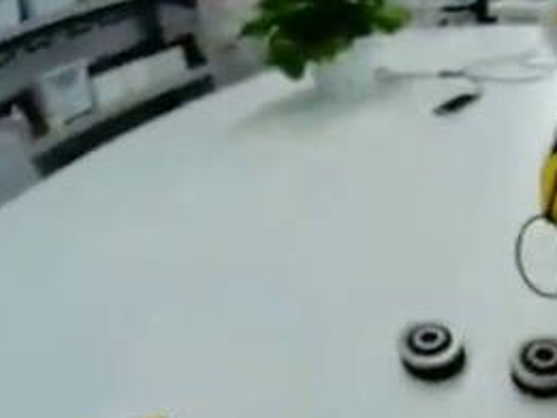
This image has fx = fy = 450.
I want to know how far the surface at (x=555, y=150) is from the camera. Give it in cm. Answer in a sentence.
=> The surface at (x=555, y=150) lies at roughly 23.9 cm from the camera.
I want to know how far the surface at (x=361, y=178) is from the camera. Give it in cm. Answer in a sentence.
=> The surface at (x=361, y=178) lies at roughly 57.1 cm from the camera.
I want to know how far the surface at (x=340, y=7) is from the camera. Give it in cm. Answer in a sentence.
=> The surface at (x=340, y=7) lies at roughly 81.2 cm from the camera.
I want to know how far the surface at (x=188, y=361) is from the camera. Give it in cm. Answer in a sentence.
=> The surface at (x=188, y=361) lies at roughly 34.9 cm from the camera.
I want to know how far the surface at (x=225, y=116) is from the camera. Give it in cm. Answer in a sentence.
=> The surface at (x=225, y=116) lies at roughly 108.0 cm from the camera.
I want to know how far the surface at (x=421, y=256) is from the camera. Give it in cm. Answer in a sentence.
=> The surface at (x=421, y=256) lies at roughly 38.7 cm from the camera.
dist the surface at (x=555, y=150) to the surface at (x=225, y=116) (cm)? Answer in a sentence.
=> The direct distance between the surface at (x=555, y=150) and the surface at (x=225, y=116) works out to 91.3 cm.
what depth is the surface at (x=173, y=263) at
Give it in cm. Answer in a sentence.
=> Relative to the camera, the surface at (x=173, y=263) sits at a depth of 49.7 cm.
